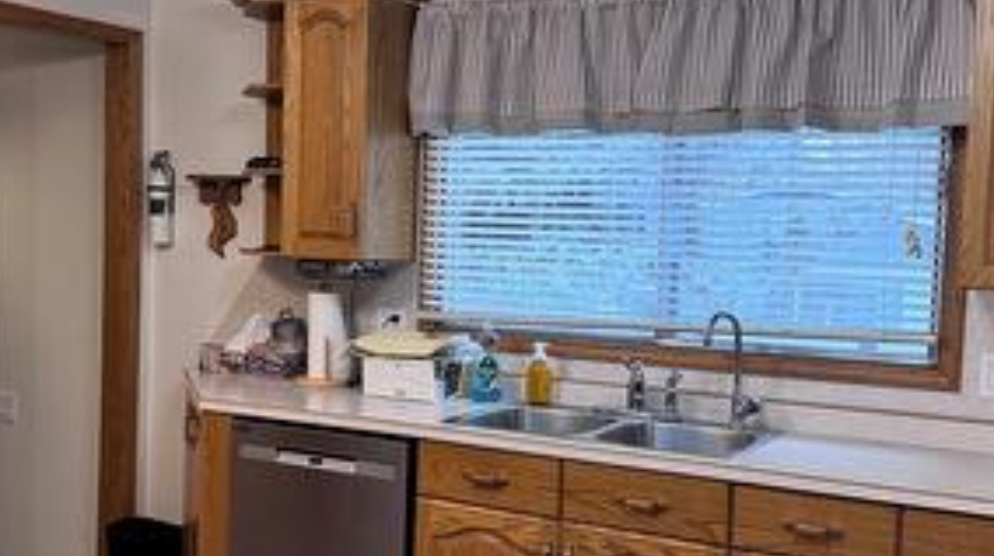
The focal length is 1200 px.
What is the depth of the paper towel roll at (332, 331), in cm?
386.5
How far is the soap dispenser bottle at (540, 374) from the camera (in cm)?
360.5
